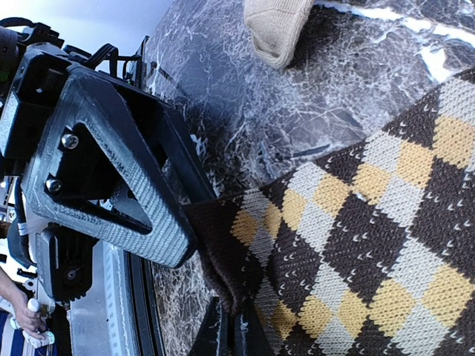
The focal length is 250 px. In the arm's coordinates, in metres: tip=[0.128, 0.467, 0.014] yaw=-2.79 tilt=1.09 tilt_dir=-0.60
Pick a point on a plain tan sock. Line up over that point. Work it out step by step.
Plain tan sock: at (276, 21)
Where the gripper would land: (238, 306)
Gap right in the picture ≈ 0.047 m
Gap up in the picture ≈ 0.106 m
Picture right, in the arm's axes = (cos(yaw), sin(yaw)) = (cos(-2.79), sin(-2.79)) = (-0.939, -0.344)
Picture up, in the arm's axes = (-sin(yaw), cos(yaw)) = (0.344, -0.939)
Move = gap right × picture right + gap up × picture up = 0.047 × (-0.939, -0.344) + 0.106 × (0.344, -0.939) = (-0.008, -0.116) m
Goal = tip + move = (0.128, 0.467) + (-0.008, -0.116) = (0.120, 0.351) m
Length of the move = √((-0.008)² + (-0.116)²) = 0.116 m
Already lined up (within 0.02 m)? 0.116 ≥ 0.02, so no
